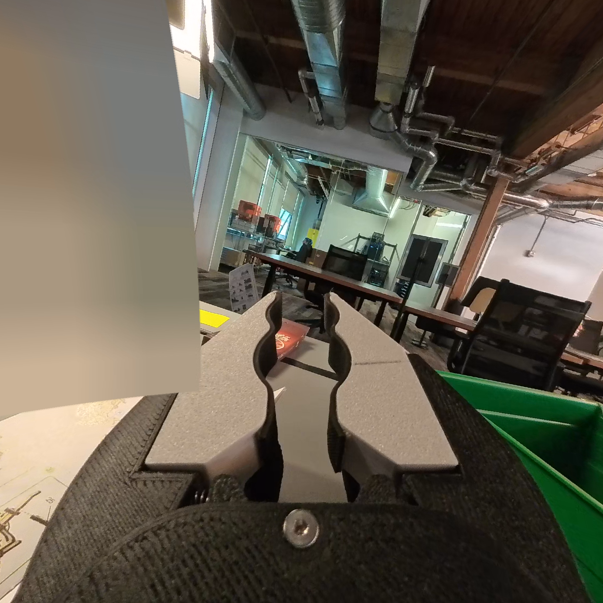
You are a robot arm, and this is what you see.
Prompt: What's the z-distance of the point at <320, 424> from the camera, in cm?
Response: 29.6 centimetres

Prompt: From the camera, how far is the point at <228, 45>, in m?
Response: 3.589 metres

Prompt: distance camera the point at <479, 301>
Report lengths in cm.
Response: 231.5 centimetres

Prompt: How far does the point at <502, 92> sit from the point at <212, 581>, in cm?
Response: 525.0 centimetres

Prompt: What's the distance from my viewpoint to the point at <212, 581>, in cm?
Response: 4.2 centimetres

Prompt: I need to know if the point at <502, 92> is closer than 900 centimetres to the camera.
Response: Yes

